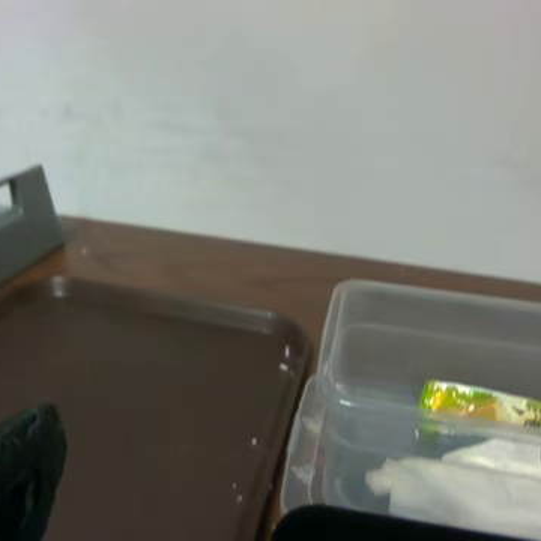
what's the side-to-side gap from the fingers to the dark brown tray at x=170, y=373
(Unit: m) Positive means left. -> 0.106
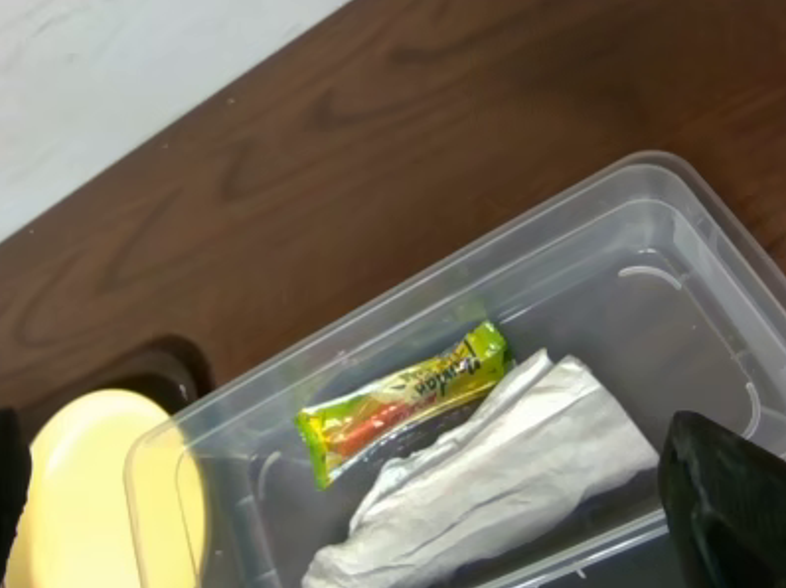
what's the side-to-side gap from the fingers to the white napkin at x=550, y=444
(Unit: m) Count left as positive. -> -0.106
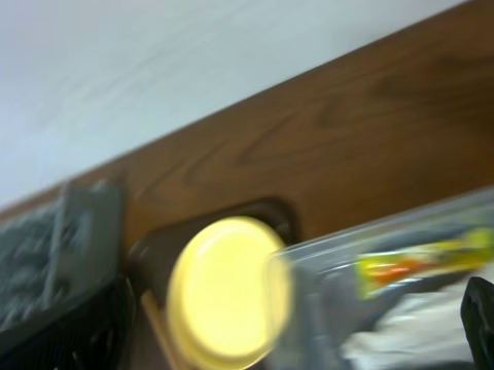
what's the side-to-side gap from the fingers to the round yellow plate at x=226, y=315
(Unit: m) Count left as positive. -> 0.088
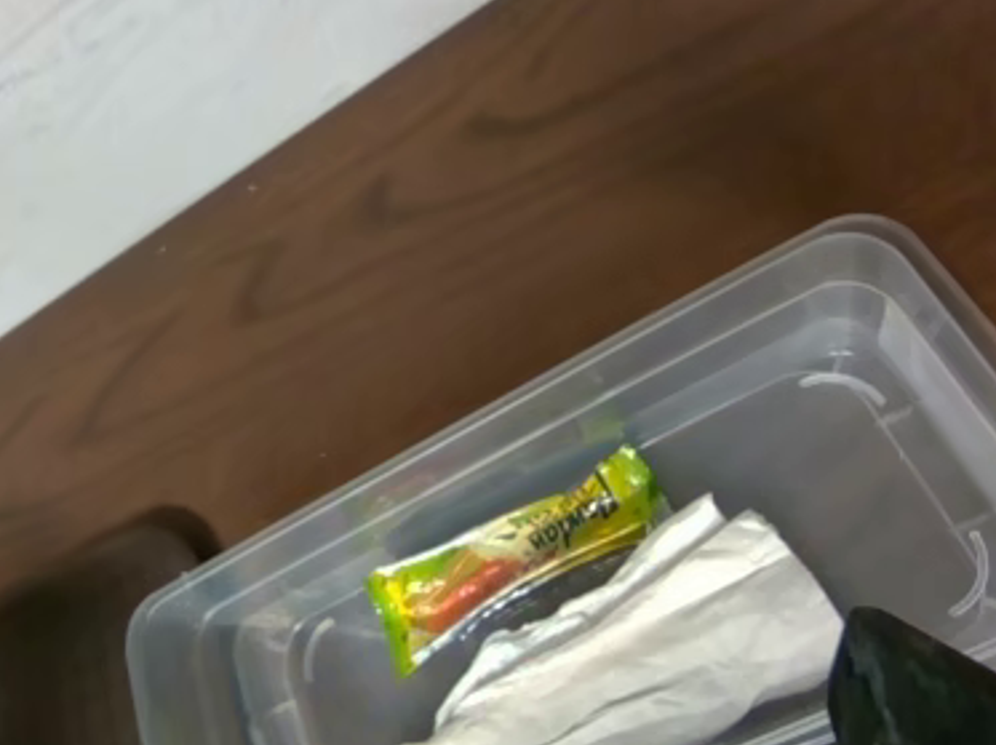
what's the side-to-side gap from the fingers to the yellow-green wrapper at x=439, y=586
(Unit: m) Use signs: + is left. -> -0.018
